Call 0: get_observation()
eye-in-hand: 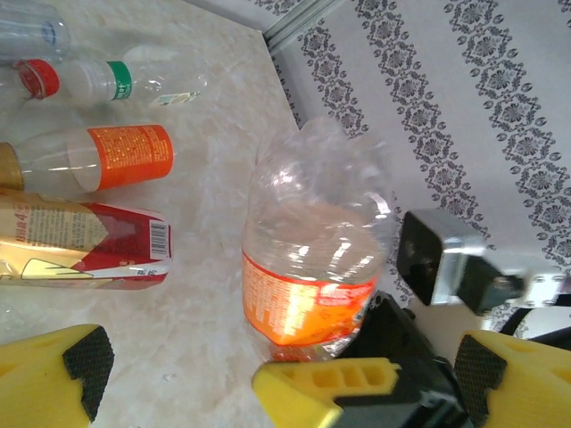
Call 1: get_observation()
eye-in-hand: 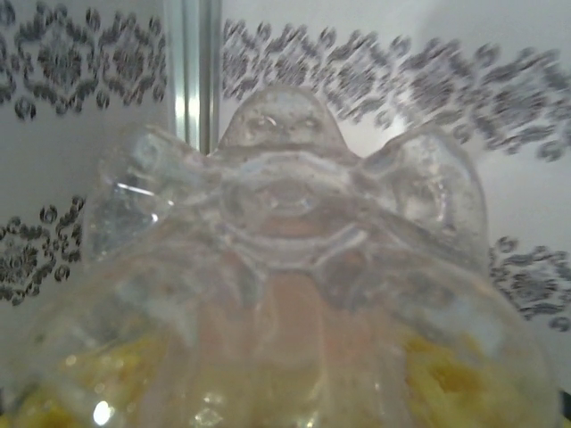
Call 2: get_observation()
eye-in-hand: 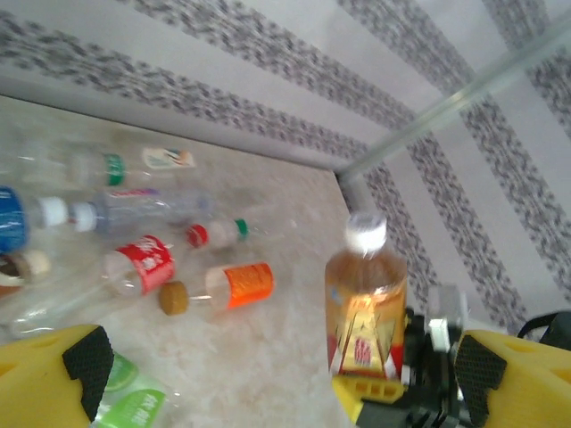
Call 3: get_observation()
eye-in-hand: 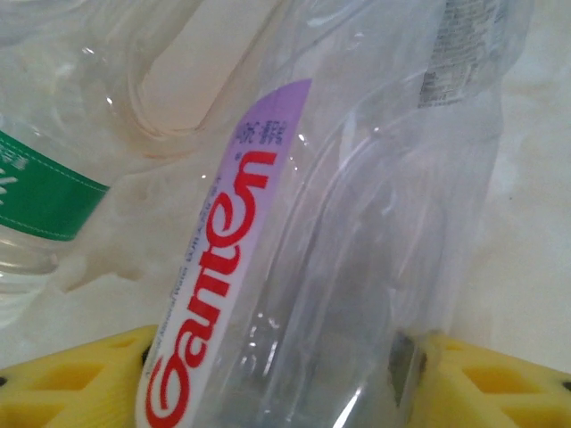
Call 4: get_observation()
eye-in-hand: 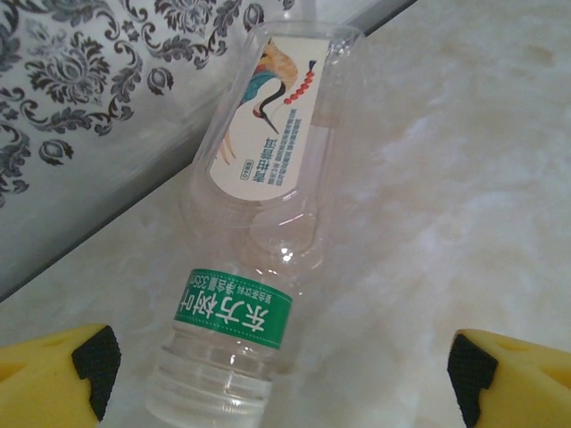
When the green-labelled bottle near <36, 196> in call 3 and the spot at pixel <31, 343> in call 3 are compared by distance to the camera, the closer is the green-labelled bottle near <36, 196> in call 3.
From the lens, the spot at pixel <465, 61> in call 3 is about 10.8 centimetres away.
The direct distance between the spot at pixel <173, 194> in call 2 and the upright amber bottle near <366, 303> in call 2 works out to 29.5 centimetres.
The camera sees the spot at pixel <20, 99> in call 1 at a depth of 22.6 centimetres.
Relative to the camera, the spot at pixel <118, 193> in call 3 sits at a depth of 12.4 centimetres.
